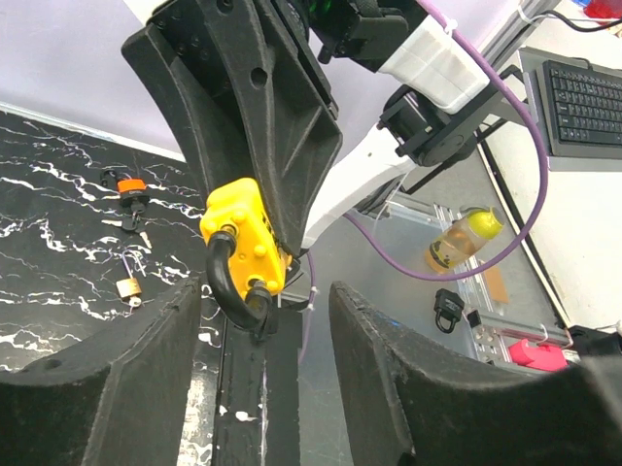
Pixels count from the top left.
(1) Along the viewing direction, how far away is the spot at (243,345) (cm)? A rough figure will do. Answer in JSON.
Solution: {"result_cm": 63}
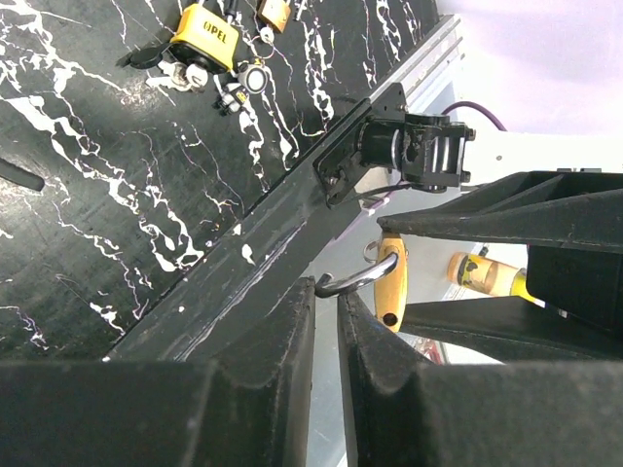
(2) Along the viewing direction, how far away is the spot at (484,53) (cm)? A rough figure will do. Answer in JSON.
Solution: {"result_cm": 68}
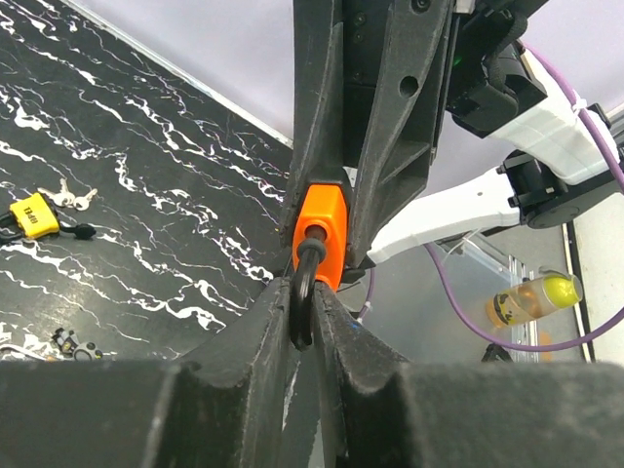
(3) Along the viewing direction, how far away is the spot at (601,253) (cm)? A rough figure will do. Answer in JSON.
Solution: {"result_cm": 266}
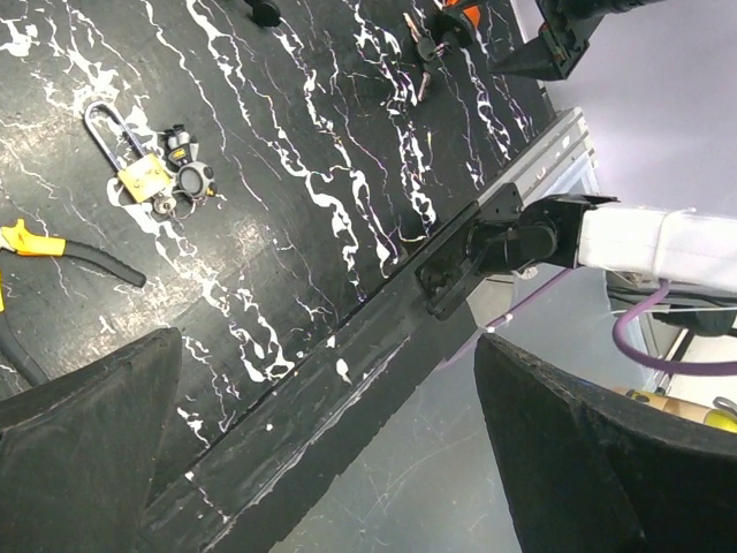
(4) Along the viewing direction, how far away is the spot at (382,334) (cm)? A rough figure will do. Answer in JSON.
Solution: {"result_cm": 52}
